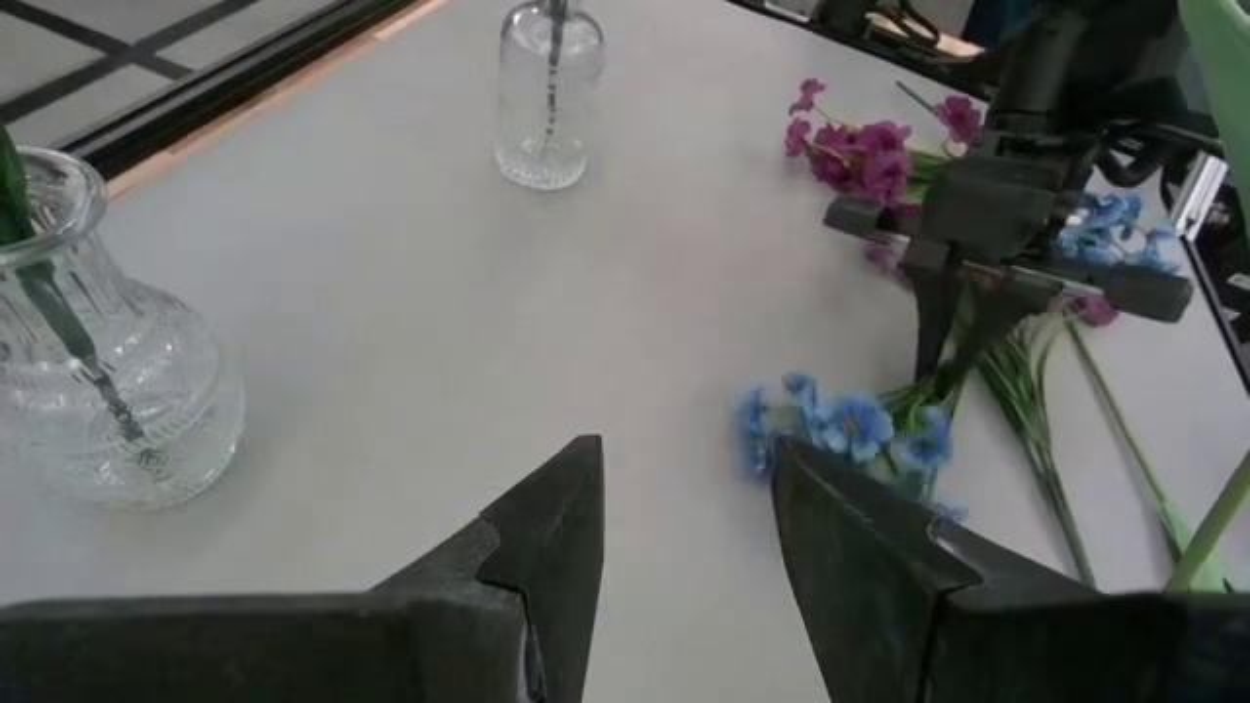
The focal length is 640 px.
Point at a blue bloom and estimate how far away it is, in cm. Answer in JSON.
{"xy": [856, 432], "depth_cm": 32.2}
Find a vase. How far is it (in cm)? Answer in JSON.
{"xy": [120, 373], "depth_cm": 19.9}
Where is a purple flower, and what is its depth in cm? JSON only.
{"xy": [809, 88], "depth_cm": 52.0}
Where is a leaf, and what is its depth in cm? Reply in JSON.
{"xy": [1174, 530], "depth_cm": 36.6}
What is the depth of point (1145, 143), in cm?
31.0
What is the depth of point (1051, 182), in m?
0.303
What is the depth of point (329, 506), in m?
0.276
